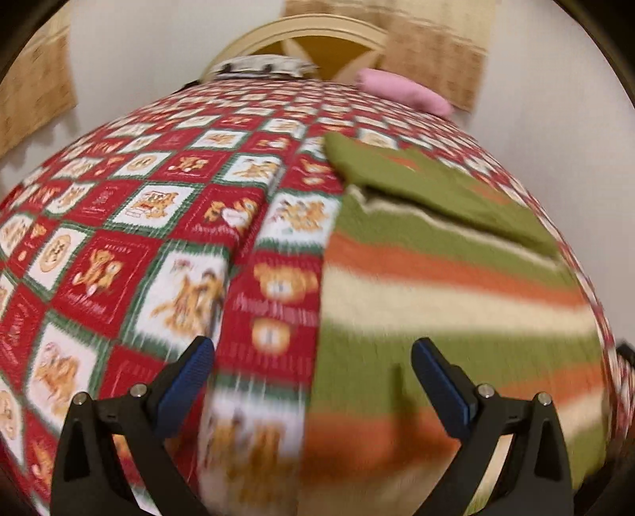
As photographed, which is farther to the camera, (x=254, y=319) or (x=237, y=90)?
(x=237, y=90)

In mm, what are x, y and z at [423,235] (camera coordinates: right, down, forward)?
(102, -32, 200)

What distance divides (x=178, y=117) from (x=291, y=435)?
24.56 inches

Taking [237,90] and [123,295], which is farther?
[237,90]

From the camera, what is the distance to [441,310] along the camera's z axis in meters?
0.150

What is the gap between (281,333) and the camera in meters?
0.135

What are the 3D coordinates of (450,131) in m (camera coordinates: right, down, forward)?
(0.580, -0.577, 0.765)

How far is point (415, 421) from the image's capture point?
0.104m

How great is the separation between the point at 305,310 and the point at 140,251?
14.2 cm

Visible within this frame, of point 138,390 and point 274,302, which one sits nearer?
point 138,390

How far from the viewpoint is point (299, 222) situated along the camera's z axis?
0.204 metres

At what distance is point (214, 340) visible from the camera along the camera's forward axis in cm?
13.9

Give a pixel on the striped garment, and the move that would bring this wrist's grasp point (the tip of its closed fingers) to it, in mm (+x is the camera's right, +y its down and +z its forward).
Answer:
(437, 302), offset (89, -13, 23)

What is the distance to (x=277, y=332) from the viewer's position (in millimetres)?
134

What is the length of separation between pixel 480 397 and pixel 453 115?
2.078 metres

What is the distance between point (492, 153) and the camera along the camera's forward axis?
4.807 feet

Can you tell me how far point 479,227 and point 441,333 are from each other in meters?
0.171

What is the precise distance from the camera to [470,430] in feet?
0.175
